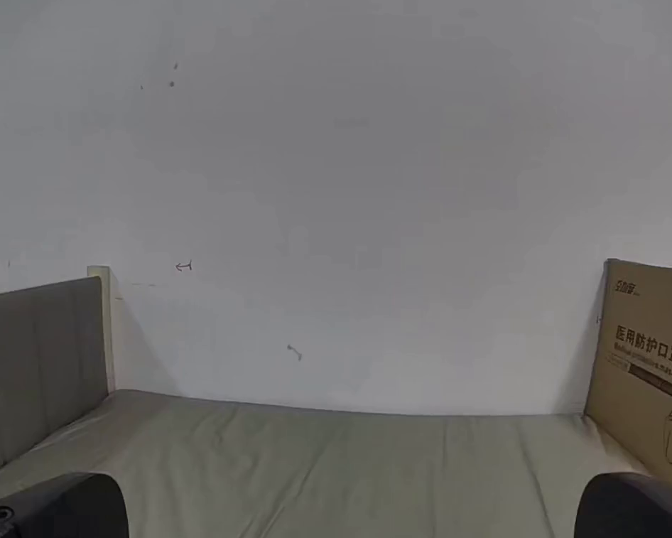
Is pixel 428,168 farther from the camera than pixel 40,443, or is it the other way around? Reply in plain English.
From the camera's viewpoint, the farther of pixel 428,168 and pixel 40,443 is pixel 428,168.
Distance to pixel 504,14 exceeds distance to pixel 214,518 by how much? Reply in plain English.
Behind pixel 214,518, at a greater camera distance, sits pixel 504,14, by 42.1cm.
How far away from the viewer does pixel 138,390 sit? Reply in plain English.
Along the camera's viewing axis, pixel 138,390 is 113.7cm out.
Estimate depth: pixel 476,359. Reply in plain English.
From the look of it, pixel 476,359 is 109.7cm from the camera.
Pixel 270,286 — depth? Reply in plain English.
Pixel 270,286 has a depth from the camera of 110.8cm.
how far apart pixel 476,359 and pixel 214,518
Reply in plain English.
As the crow flies, pixel 476,359 to pixel 214,518 is 81.5cm.
